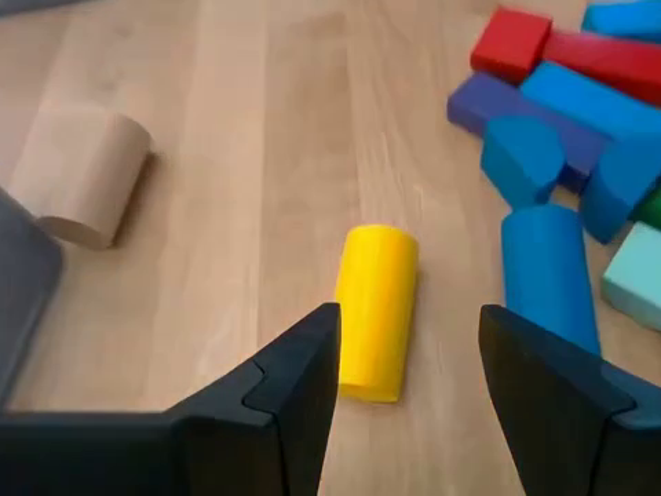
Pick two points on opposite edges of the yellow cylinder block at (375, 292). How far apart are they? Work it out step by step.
Physical size ≈ 6.6 cm
Opposite edges: (362, 401), (384, 225)
Apparent size = √((384 − 362)² + (401 − 225)²) = 177 px
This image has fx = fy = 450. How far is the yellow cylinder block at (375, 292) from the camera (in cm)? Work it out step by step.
Distance from the camera = focal length × physical size ÷ apparent size = 450 × 6.6 ÷ 177 = 16.8 cm
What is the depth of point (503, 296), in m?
0.181
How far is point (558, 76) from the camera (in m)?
0.212
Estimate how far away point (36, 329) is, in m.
0.197
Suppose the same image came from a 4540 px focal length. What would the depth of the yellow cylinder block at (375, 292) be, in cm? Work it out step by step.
Distance from the camera = focal length × physical size ÷ apparent size = 4540 × 6.6 ÷ 177 = 169.3 cm
